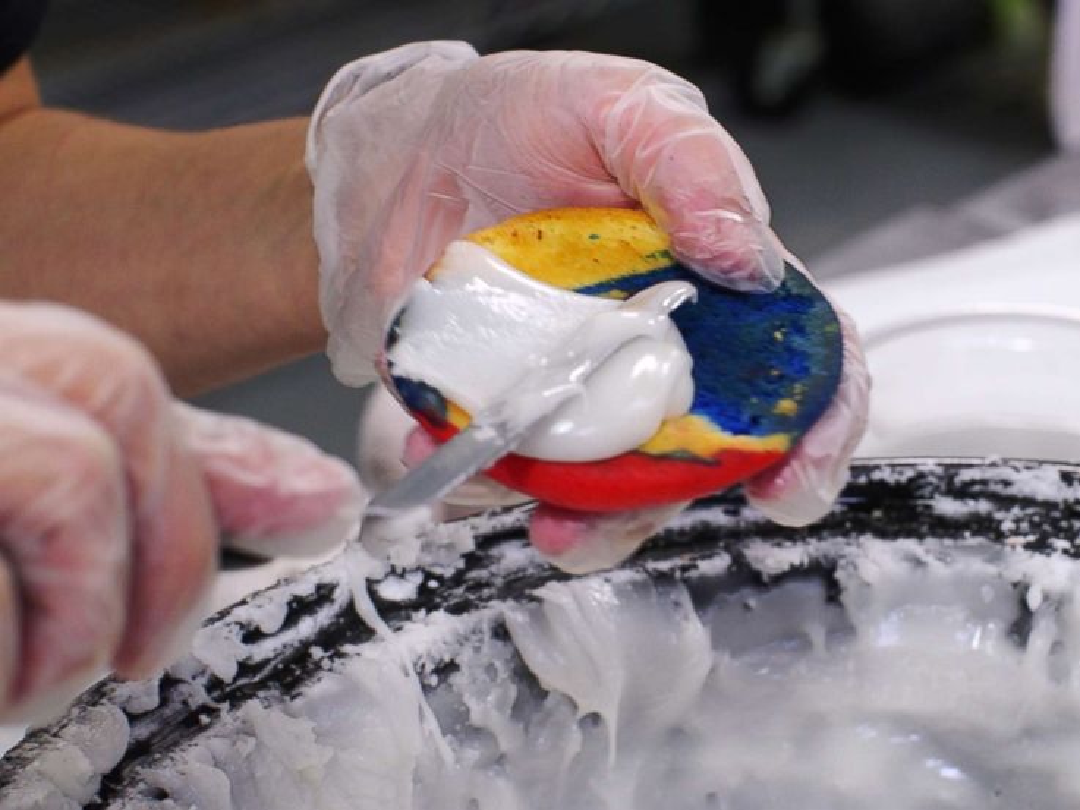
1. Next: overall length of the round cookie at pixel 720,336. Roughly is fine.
Roughly 9 cm.
